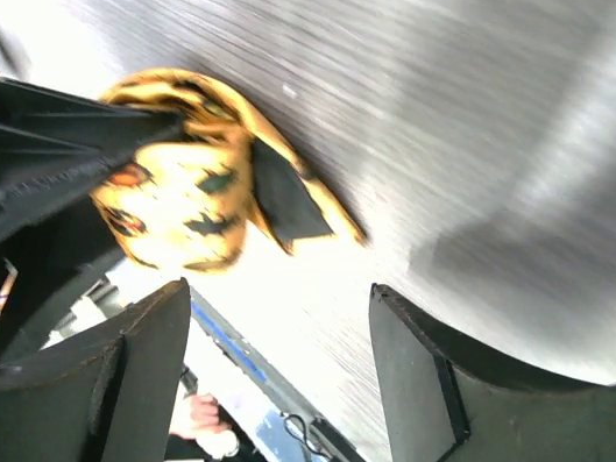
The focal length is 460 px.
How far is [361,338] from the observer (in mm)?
220

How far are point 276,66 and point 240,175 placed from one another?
47 mm

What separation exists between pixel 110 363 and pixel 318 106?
0.095 meters

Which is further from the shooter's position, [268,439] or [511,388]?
[268,439]

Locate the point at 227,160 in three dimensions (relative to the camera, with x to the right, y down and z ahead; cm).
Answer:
(-2.9, -2.6, 16.4)

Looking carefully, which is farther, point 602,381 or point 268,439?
point 268,439

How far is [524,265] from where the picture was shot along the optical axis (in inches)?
4.66

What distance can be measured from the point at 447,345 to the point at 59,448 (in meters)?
0.070

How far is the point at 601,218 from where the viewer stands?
0.096m

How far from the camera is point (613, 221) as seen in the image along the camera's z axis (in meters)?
0.094

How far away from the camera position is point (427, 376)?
88 mm

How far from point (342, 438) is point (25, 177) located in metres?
0.301

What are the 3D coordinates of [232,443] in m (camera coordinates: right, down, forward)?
(-0.154, 0.432, 0.907)

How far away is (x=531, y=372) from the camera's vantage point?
7.6 cm

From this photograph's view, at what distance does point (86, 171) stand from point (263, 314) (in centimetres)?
18.0

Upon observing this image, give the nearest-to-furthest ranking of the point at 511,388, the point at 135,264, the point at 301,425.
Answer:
the point at 511,388, the point at 135,264, the point at 301,425

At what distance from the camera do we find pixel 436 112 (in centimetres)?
11.0

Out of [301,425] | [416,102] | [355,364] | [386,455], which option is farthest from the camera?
[301,425]

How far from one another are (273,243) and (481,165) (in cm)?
13.5

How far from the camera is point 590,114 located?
85 mm

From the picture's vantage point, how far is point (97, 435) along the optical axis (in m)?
0.075

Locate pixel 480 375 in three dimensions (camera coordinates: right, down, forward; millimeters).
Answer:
(27, 23, 74)

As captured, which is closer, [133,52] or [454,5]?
[454,5]
